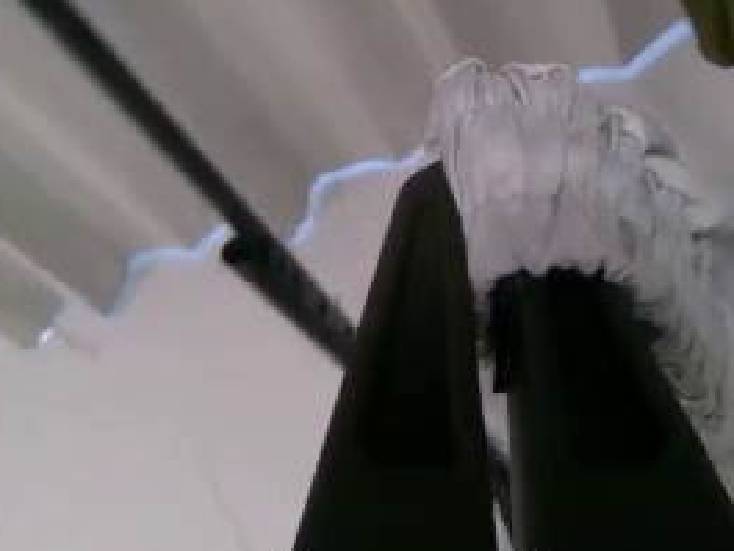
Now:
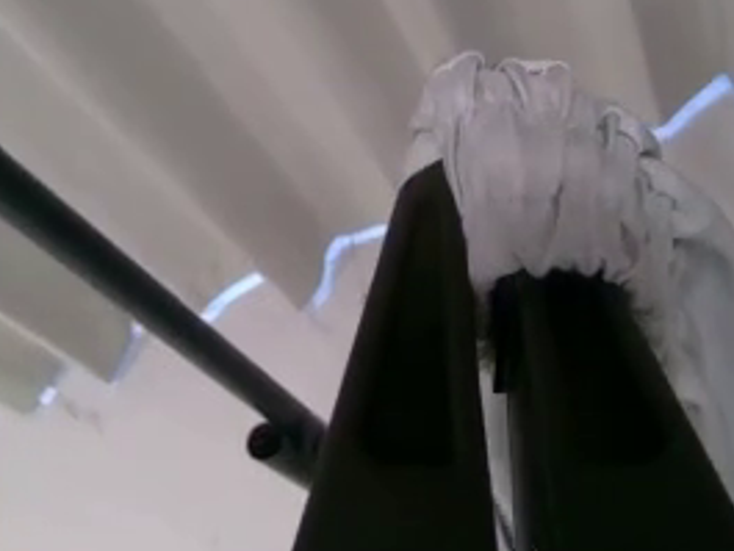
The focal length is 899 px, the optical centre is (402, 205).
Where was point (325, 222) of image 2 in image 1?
[310, 161]
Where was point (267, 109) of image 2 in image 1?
[253, 44]
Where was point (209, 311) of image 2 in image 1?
[199, 249]
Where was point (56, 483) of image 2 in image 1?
[57, 410]
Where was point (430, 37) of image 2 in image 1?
out of view
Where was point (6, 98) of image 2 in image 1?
[12, 27]
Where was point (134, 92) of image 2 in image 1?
[130, 23]
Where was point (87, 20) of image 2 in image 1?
out of view
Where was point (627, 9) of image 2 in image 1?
out of view
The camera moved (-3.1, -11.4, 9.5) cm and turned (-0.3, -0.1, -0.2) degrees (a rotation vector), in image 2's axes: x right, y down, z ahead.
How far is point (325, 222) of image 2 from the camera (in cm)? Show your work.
Same point in image 1: (310, 161)
Lens distortion: small
Without the rotation = (310, 161) rotated by (0.3, 0.1, 0.2) degrees = (312, 156)
Parallax in y = 156 − 222 = -66 px
Pixels from centre = 156 − 205 = -49 px
Depth = (focal length × move down − pixels from centre × move ahead) / parallax = (899 × (-11.4) − (-49) × 9.5) / (-66) = (-10248.6 − (-465.5)) / (-66) = -9783.1 / (-66) = 148.2 cm
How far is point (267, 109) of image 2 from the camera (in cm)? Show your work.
Same point in image 1: (253, 44)
Lens distortion: small
Without the rotation = (253, 44) rotated by (0.3, 0.1, 0.2) degrees = (255, 39)
Parallax in y = 39 − 109 = -70 px
Pixels from centre = 39 − 205 = -166 px
Depth = (focal length × move down − pixels from centre × move ahead) / parallax = (899 × (-11.4) − (-166) × 9.5) / (-70) = (-10248.6 − (-1577)) / (-70) = -8671.6 / (-70) = 123.9 cm
